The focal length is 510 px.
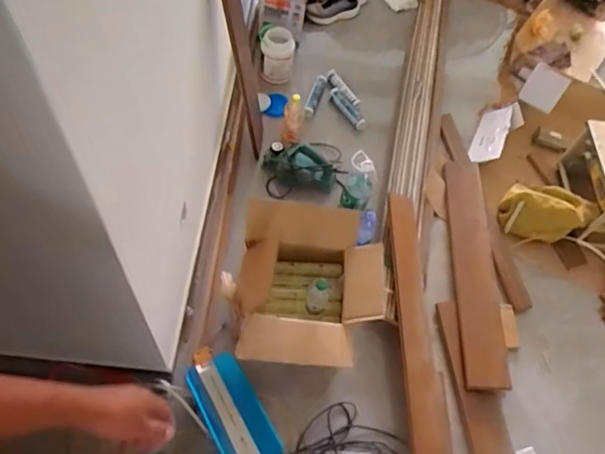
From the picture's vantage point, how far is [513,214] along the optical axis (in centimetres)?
179.3

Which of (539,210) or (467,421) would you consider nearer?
(467,421)

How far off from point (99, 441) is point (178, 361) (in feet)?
0.975

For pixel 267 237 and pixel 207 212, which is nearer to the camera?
pixel 267 237

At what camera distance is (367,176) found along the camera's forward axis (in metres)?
1.635

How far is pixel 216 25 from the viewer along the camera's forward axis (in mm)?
1505

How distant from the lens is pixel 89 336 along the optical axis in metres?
1.236

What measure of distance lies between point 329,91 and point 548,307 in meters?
1.165

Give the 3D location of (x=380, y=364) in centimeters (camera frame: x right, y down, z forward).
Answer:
(24.8, 43.2, 160.7)

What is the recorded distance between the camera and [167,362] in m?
1.495

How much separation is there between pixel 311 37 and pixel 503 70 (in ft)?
2.975

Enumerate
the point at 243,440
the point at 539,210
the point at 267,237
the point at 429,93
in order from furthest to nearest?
the point at 429,93
the point at 539,210
the point at 267,237
the point at 243,440

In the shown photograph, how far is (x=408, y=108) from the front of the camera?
6.505 ft

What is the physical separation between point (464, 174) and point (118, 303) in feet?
4.418

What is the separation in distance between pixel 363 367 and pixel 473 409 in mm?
346

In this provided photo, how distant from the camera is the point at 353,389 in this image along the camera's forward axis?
60.87 inches

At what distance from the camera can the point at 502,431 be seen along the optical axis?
59.55 inches

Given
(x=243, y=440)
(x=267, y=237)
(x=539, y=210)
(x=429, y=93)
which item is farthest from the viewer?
(x=429, y=93)

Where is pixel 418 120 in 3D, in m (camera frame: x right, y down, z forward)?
(0.453, -0.414, 1.980)

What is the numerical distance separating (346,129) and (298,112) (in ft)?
0.997

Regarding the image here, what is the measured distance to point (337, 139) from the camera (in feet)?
6.859

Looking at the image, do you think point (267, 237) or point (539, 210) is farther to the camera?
point (539, 210)

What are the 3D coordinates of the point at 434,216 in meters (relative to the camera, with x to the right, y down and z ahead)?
(0.474, -0.037, 1.827)
